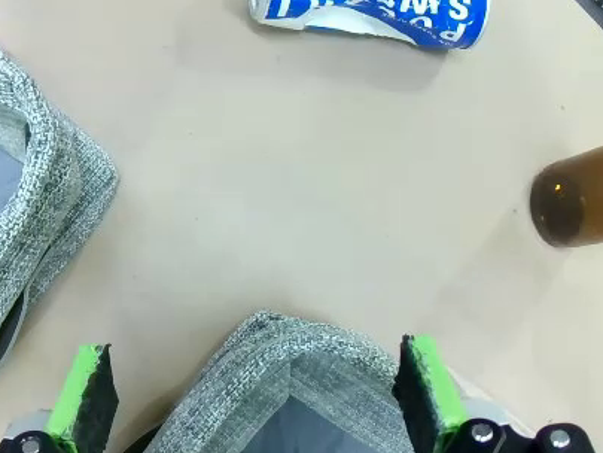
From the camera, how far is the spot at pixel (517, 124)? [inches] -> 12.6 in
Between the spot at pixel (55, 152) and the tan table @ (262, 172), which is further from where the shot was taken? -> the tan table @ (262, 172)
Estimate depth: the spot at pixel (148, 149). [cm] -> 26.1 cm
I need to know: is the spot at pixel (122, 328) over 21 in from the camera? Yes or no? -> no
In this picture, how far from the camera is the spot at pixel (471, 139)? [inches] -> 12.2 in
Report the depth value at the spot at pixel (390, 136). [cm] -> 29.5 cm
